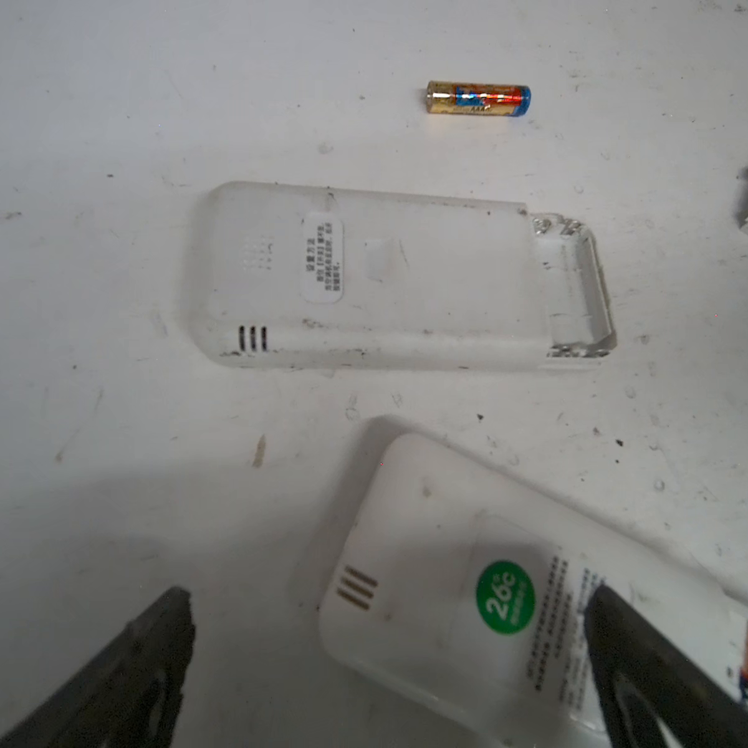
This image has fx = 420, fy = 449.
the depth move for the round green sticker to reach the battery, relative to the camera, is farther
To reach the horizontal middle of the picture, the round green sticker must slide left.
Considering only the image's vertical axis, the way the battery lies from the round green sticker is up.
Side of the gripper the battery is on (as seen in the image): right
